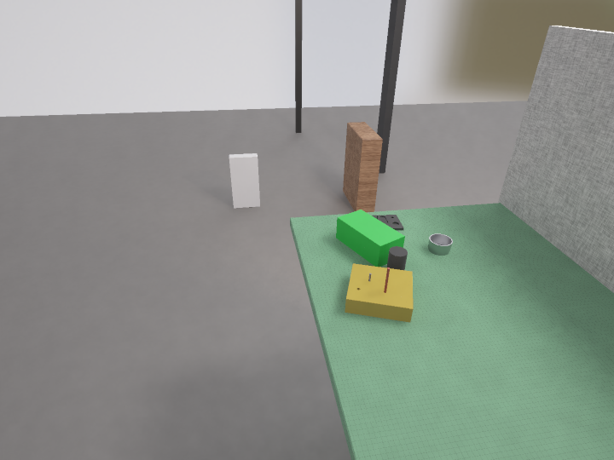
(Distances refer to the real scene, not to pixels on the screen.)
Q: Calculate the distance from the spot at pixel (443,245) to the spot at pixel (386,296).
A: 281mm
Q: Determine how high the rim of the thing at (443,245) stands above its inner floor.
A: 31mm
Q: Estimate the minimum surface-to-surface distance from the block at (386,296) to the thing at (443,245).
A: 157mm
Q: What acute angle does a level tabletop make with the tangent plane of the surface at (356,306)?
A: 90°
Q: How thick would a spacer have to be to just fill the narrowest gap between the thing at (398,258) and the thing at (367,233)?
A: 10mm
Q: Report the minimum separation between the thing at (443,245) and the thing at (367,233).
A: 86mm
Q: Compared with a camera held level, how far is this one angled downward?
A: 31°
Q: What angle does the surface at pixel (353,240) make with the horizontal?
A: 90°
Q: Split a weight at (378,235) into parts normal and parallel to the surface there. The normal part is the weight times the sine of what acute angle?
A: 90°
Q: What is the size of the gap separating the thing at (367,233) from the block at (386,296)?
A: 46mm
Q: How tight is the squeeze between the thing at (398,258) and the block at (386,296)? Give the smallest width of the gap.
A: 24mm
